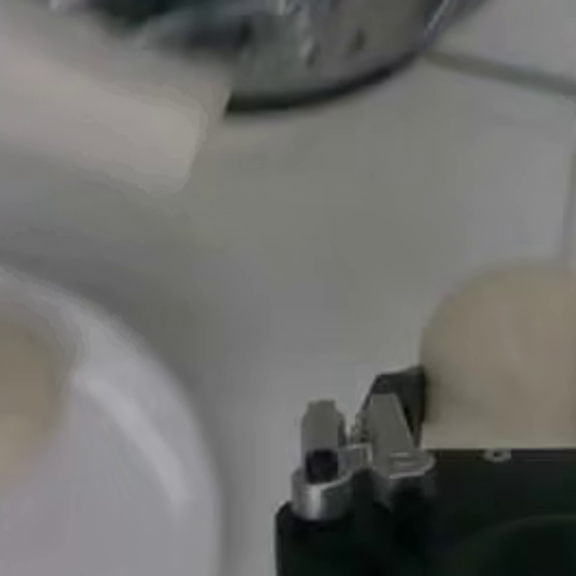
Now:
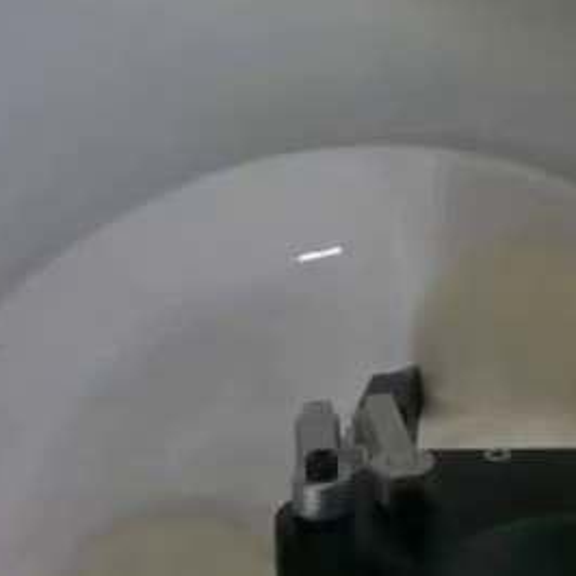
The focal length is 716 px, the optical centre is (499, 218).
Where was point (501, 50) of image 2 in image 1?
[26, 189]
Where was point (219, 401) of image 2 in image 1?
out of view
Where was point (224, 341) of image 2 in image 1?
out of view
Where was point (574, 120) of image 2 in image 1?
[78, 236]
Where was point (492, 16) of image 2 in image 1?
[22, 167]
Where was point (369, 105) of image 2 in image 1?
out of view
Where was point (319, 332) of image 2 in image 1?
out of view
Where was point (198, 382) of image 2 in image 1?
out of view
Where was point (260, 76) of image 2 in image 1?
out of view
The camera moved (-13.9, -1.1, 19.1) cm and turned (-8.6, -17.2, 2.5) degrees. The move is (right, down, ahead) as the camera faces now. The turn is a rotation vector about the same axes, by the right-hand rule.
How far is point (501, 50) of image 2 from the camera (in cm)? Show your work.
In image 1: (26, 189)
Lens distortion: too large to triangulate
Estimated depth ≈ 25.7 cm
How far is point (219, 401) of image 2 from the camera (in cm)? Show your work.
In image 1: out of view, so can't triangulate
Estimated depth ≈ 23.1 cm
